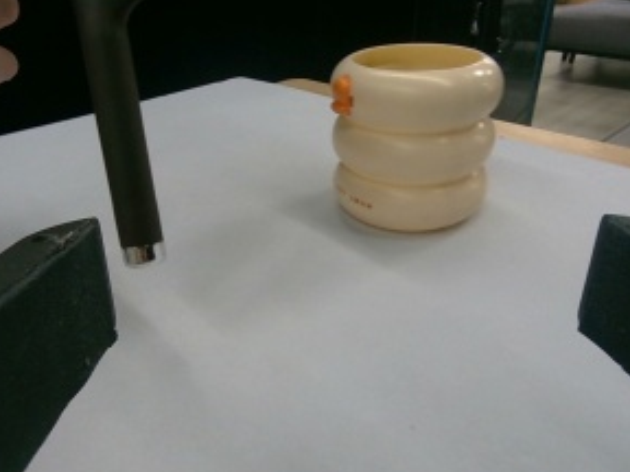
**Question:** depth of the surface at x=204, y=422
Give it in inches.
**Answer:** 7.5

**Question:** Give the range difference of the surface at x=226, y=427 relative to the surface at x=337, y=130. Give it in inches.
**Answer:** -4.4

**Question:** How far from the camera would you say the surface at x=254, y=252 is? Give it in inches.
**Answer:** 11.6

